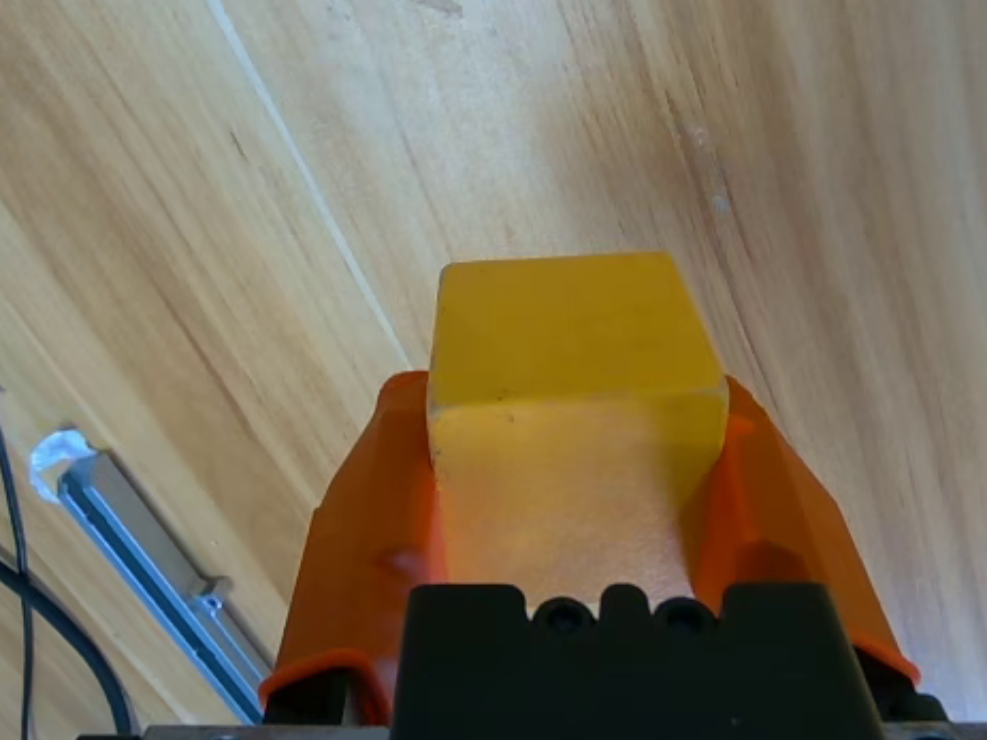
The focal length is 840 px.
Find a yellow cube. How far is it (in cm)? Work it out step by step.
Pixel: (576, 391)
Endpoints: (429, 438), (725, 422)
Size in pixels = sqrt((725 - 429)^2 + (438 - 422)^2) = 296 px
Actual size ≈ 4.1 cm
Depth = focal length * actual size / size in pixels = 840 * 4.1 / 296 = 11.6 cm
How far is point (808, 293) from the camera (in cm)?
22.6
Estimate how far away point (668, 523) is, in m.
0.127
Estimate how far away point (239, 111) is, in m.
0.219
